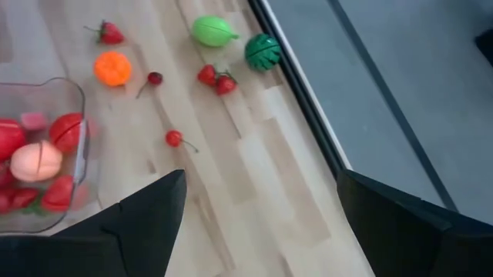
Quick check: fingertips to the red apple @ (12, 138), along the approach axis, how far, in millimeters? 201 millimeters
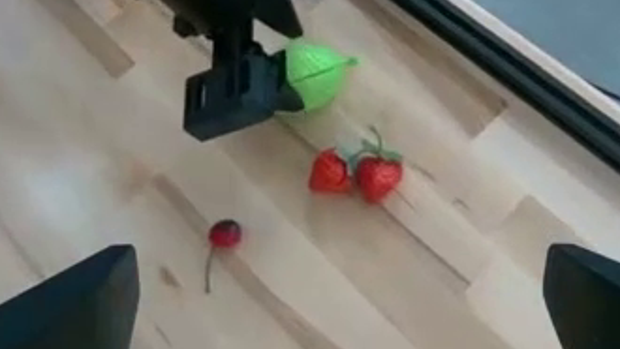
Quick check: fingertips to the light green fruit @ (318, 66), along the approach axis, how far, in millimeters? 343 millimeters
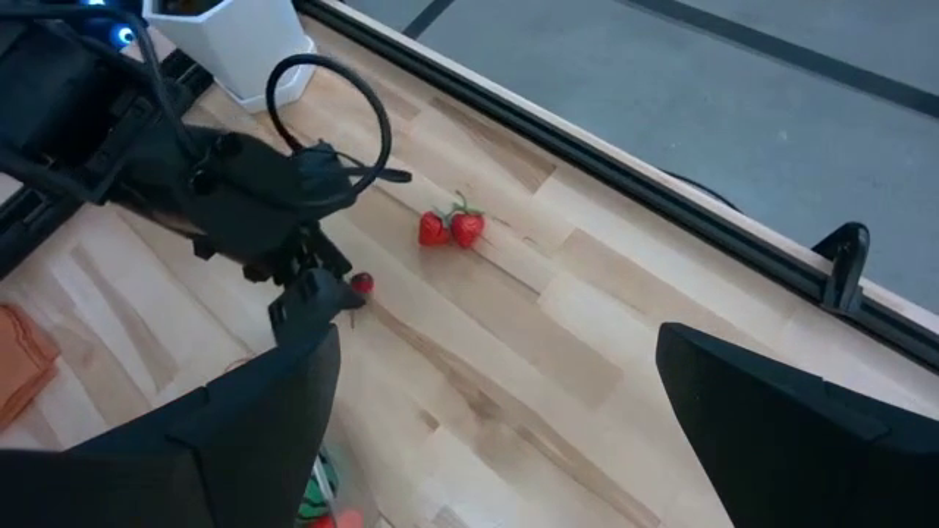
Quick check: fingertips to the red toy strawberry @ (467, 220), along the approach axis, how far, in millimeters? 341 millimeters
